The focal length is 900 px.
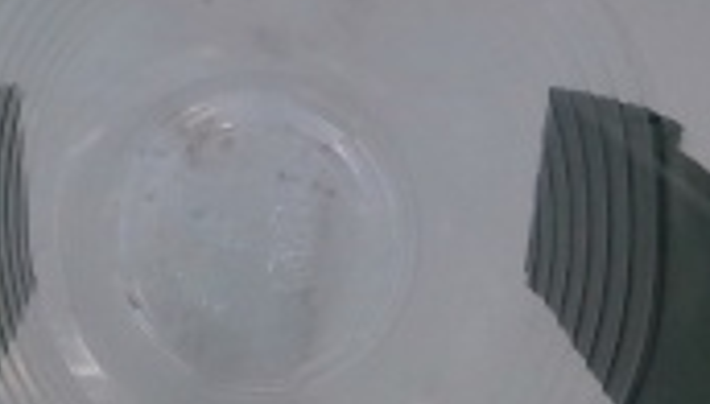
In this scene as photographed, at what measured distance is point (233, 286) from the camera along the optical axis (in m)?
0.119

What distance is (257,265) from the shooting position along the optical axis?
0.393ft

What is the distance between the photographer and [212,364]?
0.115 m

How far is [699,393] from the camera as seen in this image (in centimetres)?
8.0

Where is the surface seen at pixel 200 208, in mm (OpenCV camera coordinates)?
(-21, 1, 120)

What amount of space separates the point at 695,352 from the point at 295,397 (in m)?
0.049

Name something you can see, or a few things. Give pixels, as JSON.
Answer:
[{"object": "clear cup", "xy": [340, 142]}]

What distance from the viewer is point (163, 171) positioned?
119 millimetres

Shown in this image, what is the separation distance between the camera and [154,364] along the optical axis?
112 millimetres

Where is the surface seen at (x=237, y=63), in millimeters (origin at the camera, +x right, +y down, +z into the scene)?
(-16, -19, 119)

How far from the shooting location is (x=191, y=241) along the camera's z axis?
0.391 feet

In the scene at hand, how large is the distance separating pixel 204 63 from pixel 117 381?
43 millimetres

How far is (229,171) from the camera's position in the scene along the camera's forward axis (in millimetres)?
122
